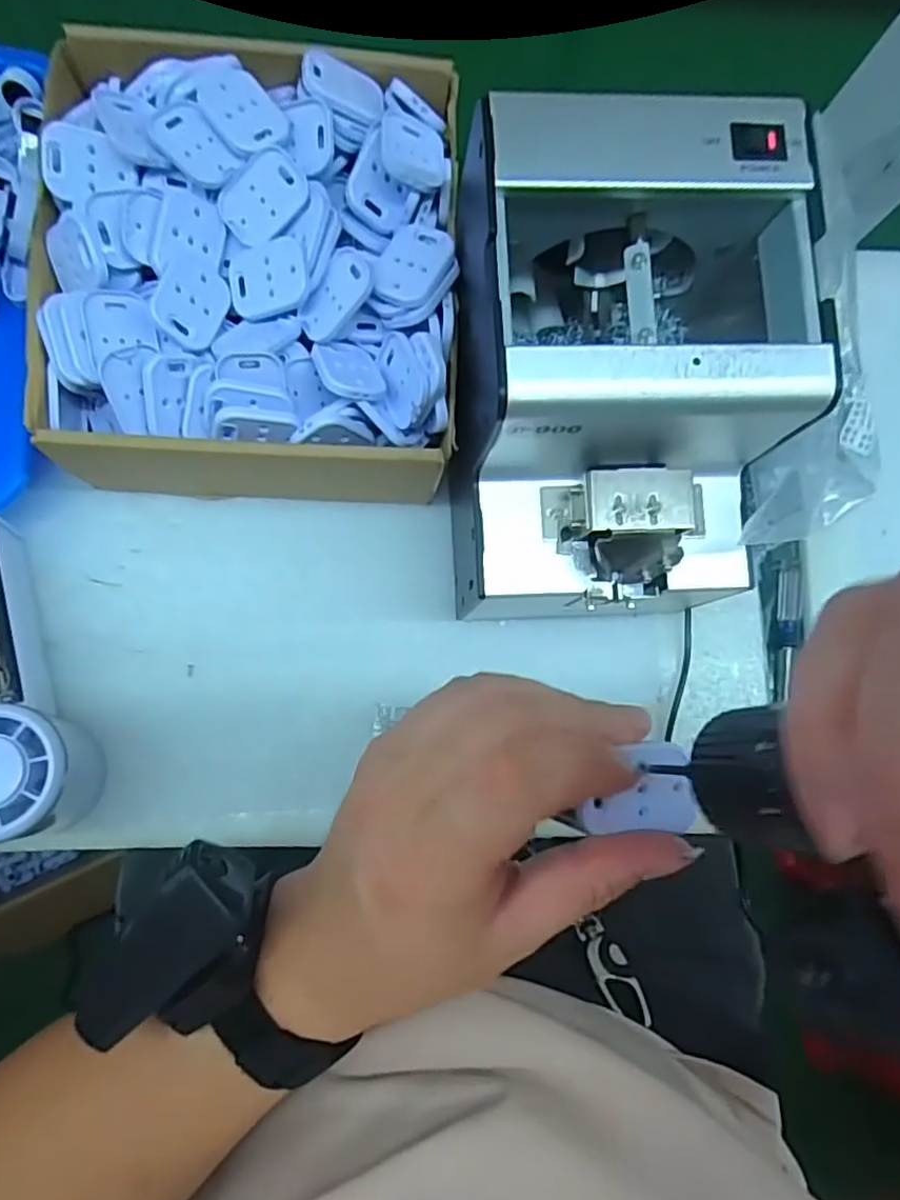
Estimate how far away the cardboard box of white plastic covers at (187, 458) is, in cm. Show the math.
Endpoints: (240, 38), (240, 498)
Real size ≈ 22.5 cm
Size in pixels = 498 - 38 = 460 px
Focal length ≈ 670 px
Distance = focal length · real size / size in pixels = 670 · 22.5 / 460 = 32.8 cm
